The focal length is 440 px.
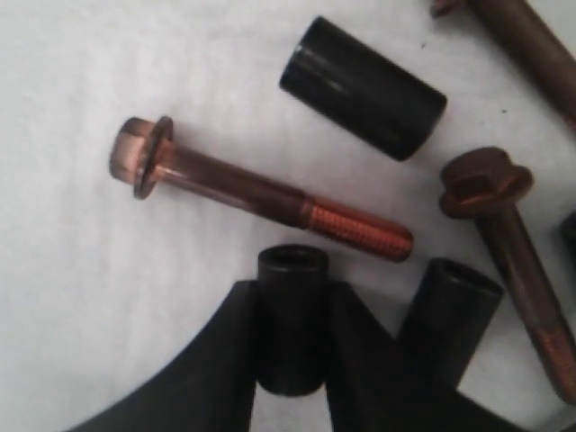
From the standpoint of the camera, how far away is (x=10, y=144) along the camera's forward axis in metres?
0.11

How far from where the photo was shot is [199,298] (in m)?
0.12

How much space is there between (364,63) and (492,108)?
42mm

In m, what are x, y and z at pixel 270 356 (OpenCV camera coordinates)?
(-0.004, 0.036, 0.100)

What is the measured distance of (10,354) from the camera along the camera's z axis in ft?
0.40

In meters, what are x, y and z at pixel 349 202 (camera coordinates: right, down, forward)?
(0.016, 0.001, 0.117)

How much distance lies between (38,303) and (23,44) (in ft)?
0.22

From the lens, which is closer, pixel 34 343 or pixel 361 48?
pixel 361 48

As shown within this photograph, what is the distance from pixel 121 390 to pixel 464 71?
4.92 inches

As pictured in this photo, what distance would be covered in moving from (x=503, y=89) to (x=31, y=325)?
138 millimetres

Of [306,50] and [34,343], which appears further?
[34,343]

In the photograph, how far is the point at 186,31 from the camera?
0.354 ft

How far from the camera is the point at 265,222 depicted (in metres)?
0.12

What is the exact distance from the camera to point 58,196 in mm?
116

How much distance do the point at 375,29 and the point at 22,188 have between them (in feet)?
0.32

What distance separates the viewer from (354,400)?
0.249 feet

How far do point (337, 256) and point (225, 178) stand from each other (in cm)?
3.9

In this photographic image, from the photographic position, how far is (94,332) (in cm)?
12.2

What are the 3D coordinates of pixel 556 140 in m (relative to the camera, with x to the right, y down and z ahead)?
(0.069, -0.014, 0.115)

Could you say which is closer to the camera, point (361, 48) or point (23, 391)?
point (361, 48)

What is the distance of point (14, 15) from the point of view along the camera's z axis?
0.352 ft
